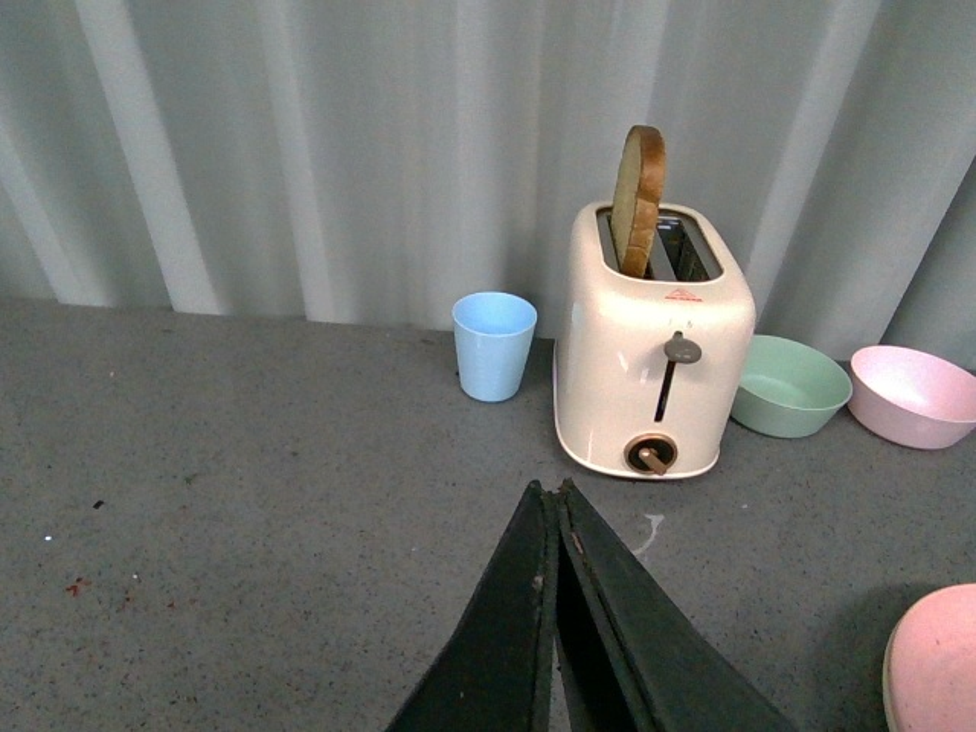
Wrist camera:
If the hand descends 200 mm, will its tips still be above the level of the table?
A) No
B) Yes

B) Yes

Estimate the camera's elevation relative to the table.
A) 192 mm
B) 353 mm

B) 353 mm

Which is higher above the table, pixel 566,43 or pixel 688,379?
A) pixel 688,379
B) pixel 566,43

B) pixel 566,43

